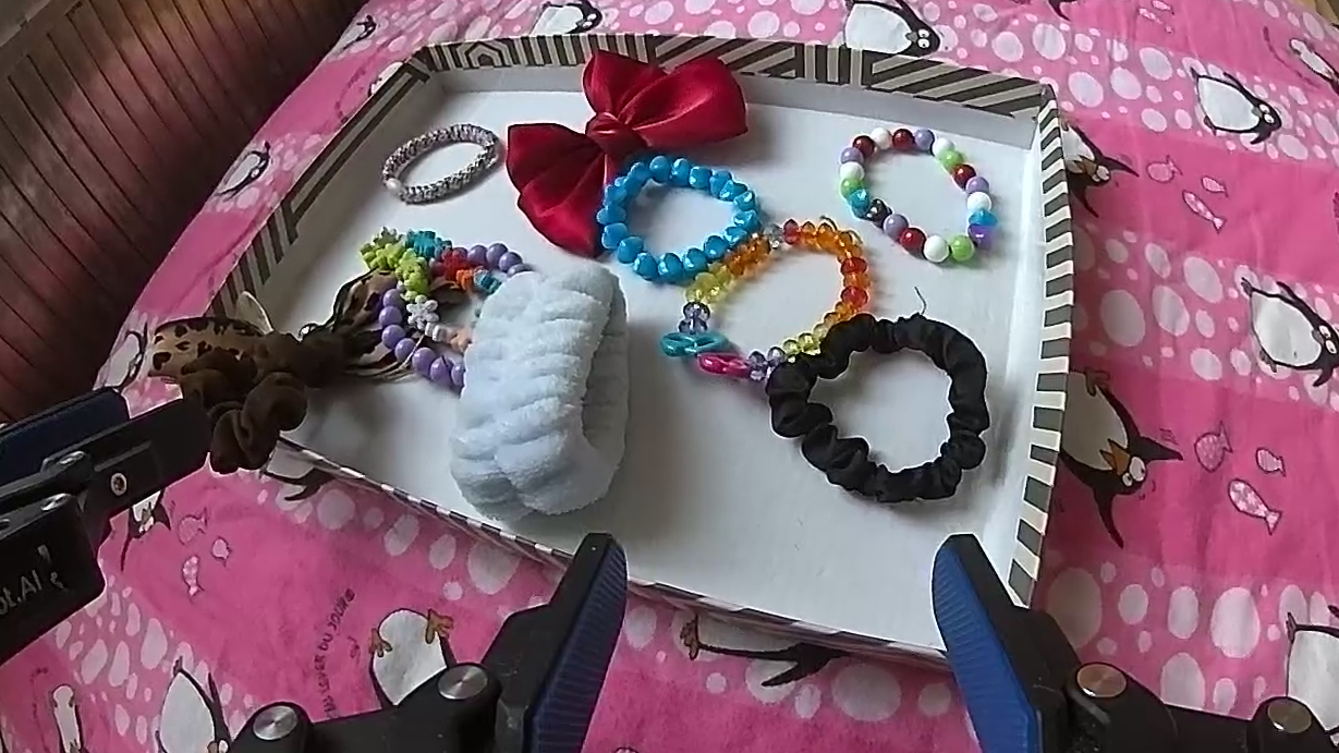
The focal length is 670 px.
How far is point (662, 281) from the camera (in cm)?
24.5
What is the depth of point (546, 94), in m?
0.317
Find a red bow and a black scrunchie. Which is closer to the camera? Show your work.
Red bow: pixel (644, 110), depth ≈ 27.3 cm
Black scrunchie: pixel (844, 460), depth ≈ 19.4 cm
Comparison: 19.4 < 27.3
Answer: black scrunchie
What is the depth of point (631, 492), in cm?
20.4
